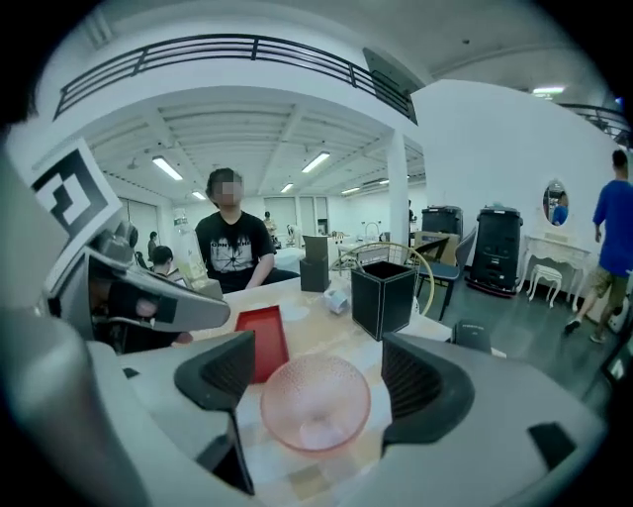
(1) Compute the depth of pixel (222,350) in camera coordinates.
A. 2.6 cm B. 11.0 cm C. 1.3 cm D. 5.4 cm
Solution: D
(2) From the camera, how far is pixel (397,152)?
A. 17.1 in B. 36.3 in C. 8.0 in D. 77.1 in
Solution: D
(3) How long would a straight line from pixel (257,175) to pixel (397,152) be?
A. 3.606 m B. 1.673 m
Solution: A
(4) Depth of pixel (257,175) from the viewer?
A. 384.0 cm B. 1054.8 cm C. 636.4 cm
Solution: A
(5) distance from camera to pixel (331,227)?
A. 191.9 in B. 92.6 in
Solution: A
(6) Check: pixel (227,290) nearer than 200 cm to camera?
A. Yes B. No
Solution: A
